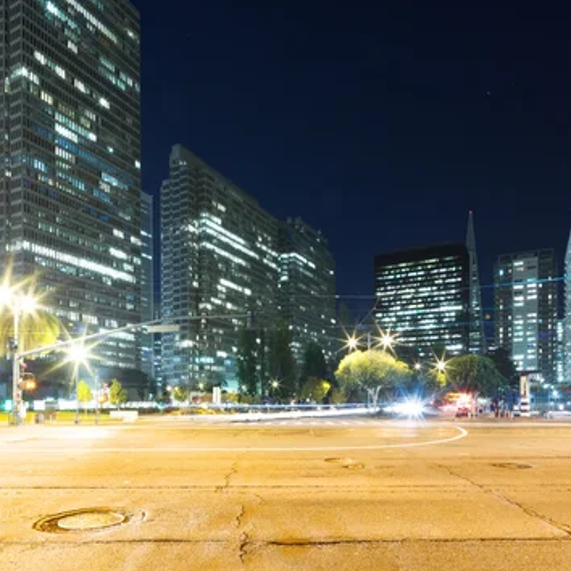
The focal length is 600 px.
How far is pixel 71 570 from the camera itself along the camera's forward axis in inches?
269

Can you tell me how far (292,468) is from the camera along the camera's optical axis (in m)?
14.5

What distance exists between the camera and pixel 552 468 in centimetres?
1460

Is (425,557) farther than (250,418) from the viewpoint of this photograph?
No

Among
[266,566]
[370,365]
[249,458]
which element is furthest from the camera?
[370,365]

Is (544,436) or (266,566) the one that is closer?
(266,566)

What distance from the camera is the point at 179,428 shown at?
33007 millimetres

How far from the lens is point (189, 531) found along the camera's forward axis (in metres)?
8.47

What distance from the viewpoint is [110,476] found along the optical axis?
13.5 metres

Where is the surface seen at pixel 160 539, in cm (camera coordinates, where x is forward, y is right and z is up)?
(807, -166, -336)

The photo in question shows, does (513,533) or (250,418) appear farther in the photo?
(250,418)

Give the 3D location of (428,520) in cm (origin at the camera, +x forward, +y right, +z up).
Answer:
(911, 212, -348)

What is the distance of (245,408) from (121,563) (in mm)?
73174

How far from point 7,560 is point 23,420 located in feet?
119

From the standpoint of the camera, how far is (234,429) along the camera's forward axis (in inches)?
1178

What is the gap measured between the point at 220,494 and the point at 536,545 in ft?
18.3

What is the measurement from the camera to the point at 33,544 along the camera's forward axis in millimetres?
7880

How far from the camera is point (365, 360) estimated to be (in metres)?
70.6

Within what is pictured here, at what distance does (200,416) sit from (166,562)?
46.5 meters

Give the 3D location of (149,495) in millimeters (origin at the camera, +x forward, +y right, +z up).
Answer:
(11087, -2493, -3836)

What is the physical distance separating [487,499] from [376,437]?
13315 millimetres

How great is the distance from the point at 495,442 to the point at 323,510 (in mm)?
13573

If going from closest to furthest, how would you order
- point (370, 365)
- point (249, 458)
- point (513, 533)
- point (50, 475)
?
1. point (513, 533)
2. point (50, 475)
3. point (249, 458)
4. point (370, 365)
